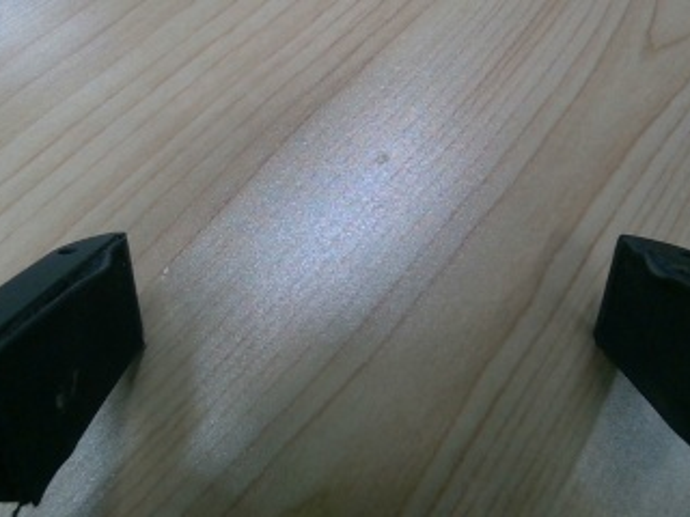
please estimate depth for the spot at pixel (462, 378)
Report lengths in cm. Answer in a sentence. From the lens, the spot at pixel (462, 378) is about 9.5cm away.
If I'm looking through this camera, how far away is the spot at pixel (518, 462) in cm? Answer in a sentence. In this image, the depth of the spot at pixel (518, 462) is roughly 8.9cm.
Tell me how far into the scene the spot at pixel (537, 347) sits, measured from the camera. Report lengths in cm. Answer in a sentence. Seen from the camera, the spot at pixel (537, 347) lies at a depth of 9.8cm.
